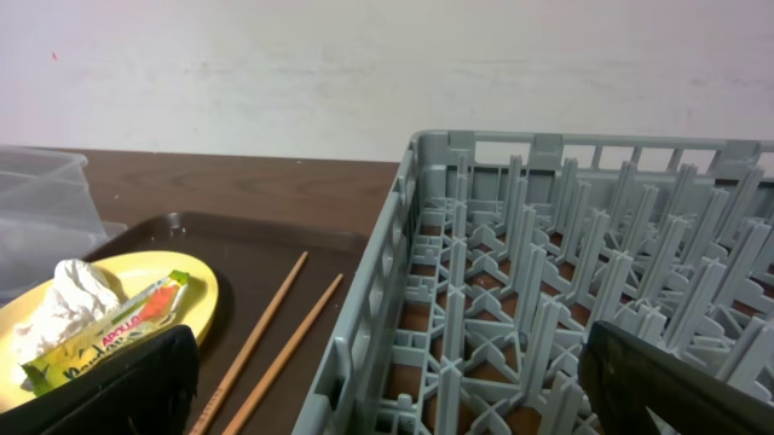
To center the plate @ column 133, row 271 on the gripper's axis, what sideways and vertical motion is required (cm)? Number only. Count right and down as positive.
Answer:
(-24.7, 13.8)
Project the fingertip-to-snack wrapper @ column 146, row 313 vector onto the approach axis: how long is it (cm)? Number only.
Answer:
19.1
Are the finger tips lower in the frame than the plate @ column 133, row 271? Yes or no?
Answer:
yes
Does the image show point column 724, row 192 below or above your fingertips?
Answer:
above
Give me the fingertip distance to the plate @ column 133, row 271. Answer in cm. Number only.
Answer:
37.9
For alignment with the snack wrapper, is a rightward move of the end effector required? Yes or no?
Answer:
no
